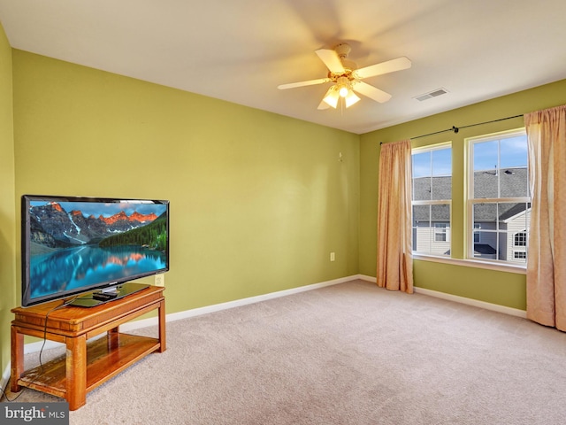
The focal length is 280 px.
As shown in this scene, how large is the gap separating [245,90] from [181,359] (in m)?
2.66

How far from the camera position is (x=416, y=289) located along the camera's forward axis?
4.05 m

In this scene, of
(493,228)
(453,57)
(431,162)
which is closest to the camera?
(453,57)

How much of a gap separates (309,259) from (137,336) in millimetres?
2443

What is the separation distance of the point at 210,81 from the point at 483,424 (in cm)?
337

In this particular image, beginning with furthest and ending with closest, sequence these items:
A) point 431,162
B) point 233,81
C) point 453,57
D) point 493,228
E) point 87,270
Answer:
point 431,162 → point 493,228 → point 233,81 → point 453,57 → point 87,270

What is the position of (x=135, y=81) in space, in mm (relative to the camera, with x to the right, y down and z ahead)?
(-1462, -1304, 2789)

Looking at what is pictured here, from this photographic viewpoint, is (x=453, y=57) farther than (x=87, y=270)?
Yes

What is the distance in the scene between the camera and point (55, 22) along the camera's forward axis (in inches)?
77.5

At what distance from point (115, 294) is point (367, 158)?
4064 millimetres

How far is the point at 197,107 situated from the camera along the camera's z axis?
316 cm

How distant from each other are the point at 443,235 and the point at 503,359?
1.93 meters

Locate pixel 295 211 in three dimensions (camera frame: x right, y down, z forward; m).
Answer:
(0.18, -0.02, 4.04)

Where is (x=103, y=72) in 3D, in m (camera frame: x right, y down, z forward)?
(-1.68, -1.31, 2.63)

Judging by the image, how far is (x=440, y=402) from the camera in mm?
1735

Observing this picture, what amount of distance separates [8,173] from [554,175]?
4828mm

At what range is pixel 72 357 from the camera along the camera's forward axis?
5.42 ft

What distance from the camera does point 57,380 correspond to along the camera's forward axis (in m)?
1.80

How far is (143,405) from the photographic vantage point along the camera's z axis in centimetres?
170

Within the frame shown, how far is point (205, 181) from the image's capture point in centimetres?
322

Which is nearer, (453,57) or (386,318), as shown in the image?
(453,57)

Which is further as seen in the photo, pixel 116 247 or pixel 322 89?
pixel 322 89

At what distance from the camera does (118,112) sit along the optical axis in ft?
8.89
